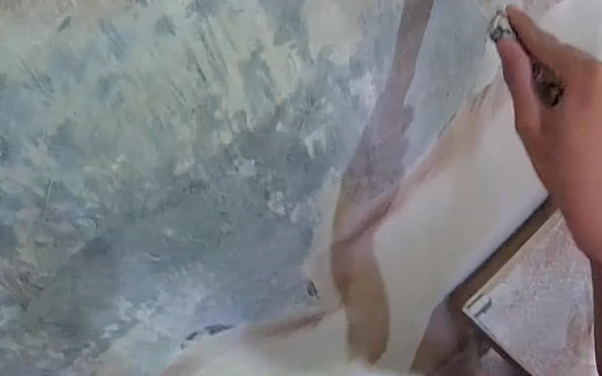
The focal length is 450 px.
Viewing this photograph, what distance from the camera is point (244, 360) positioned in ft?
1.869

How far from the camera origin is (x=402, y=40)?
0.351m

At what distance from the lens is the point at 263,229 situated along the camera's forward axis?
411 mm

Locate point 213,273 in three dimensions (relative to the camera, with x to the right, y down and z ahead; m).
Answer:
(-0.084, 0.081, 0.411)

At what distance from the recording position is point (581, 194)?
22.5 cm

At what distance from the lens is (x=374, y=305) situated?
0.691 metres

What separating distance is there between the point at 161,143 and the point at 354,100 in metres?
0.166

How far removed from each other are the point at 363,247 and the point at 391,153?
0.149 m

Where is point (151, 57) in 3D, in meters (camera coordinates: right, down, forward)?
(-0.092, -0.073, 0.248)

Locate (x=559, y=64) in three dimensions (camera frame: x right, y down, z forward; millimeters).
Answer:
(160, -76, 238)

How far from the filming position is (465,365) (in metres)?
1.374

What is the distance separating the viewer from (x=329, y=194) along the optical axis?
1.427ft

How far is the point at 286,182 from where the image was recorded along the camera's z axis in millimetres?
385

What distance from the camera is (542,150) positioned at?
9.27 inches
